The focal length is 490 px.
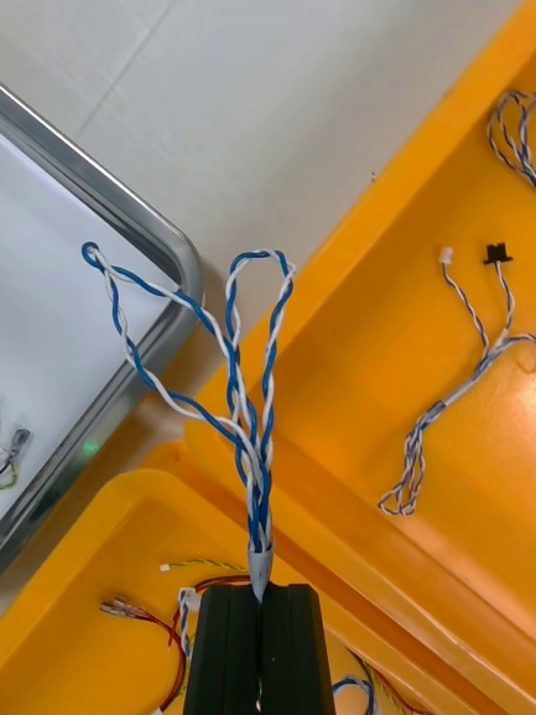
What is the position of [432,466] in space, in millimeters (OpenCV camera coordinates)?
(94, 63, 280)

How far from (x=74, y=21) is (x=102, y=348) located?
6.95 inches

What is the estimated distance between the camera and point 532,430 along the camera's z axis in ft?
0.899

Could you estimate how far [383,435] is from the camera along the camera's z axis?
0.280 metres

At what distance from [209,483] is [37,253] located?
0.534 feet

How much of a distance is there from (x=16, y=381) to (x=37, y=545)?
107 millimetres

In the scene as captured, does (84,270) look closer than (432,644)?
No

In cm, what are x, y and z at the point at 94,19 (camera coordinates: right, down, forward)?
(-9.3, -18.1, 25.8)

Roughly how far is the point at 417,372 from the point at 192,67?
20.5cm

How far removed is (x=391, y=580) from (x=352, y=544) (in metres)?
0.025

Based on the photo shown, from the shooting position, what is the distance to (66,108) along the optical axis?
265mm

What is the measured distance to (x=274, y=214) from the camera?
26.9 cm

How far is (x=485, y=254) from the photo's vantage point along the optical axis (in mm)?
262

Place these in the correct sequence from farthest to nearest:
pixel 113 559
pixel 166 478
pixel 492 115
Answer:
pixel 113 559
pixel 492 115
pixel 166 478

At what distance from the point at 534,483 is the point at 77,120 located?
12.90 inches

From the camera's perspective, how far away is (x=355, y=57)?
255 mm

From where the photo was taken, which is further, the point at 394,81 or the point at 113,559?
the point at 113,559

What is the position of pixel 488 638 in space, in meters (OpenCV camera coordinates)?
(0.115, 0.147, 0.253)

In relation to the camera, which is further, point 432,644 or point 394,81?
point 394,81

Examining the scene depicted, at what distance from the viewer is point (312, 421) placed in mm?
282

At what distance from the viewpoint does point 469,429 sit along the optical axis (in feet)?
0.905

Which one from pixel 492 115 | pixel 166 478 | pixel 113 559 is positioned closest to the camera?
pixel 166 478

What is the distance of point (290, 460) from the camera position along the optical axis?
0.268 metres
